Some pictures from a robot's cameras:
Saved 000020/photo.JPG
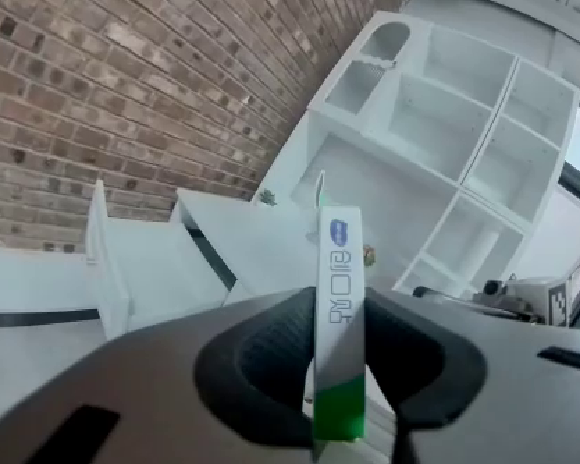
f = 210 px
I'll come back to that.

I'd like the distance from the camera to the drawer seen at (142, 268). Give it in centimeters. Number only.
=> 54.1
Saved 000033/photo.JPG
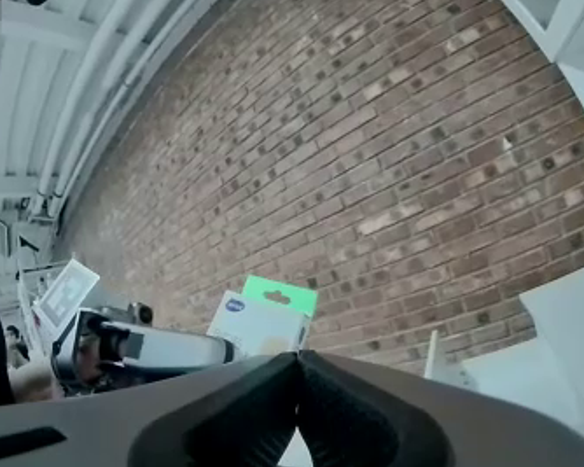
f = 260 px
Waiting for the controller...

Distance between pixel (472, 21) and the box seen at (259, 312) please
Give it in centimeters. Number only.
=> 104.3
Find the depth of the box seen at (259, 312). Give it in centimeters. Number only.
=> 18.8
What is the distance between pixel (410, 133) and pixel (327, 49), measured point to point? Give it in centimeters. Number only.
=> 46.6
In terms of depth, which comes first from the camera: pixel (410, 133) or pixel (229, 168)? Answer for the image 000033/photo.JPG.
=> pixel (410, 133)
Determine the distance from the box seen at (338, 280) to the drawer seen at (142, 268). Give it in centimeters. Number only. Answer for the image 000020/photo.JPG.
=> 61.1
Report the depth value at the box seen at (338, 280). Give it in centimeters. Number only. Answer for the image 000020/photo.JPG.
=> 10.6
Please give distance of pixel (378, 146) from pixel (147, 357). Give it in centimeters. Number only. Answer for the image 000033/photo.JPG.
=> 86.0
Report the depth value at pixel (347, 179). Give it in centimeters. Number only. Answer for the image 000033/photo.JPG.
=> 90.2
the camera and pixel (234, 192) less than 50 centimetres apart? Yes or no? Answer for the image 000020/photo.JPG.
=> No.
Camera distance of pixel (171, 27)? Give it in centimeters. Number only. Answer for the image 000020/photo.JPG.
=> 40.8
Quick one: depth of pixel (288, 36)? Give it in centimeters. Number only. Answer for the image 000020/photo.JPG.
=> 63.5
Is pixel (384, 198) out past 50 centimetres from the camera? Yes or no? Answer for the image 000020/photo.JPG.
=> Yes.
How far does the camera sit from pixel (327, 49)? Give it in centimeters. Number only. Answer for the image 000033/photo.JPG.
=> 88.0
